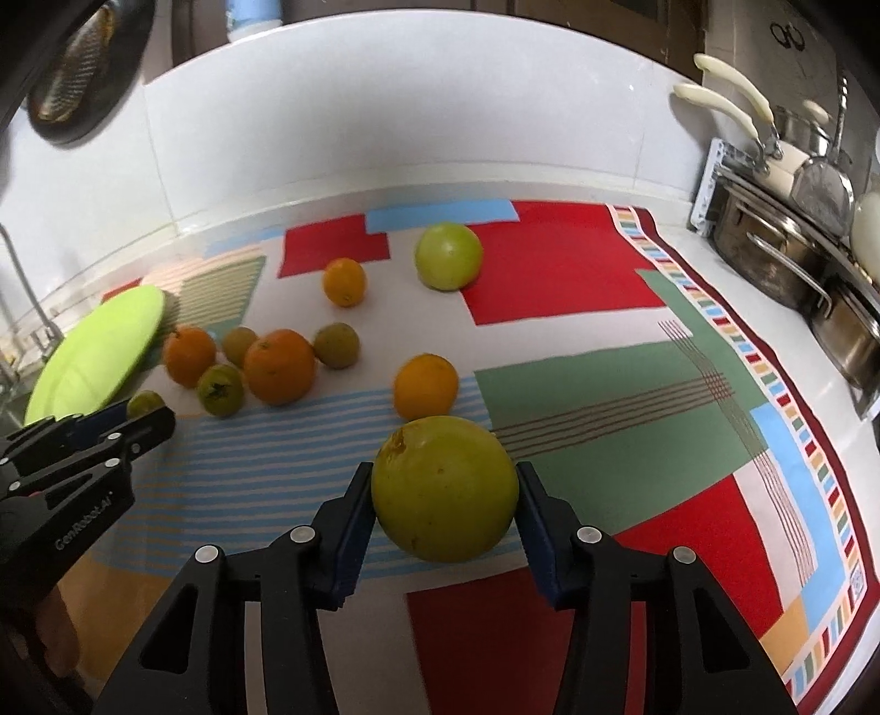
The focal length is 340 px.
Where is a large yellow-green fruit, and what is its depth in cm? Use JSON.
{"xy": [444, 480], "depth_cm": 8.7}
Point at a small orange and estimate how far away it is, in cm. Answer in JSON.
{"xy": [344, 281], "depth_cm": 21.9}
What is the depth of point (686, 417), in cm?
16.9
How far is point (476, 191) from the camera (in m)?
0.329
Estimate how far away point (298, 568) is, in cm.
6.3
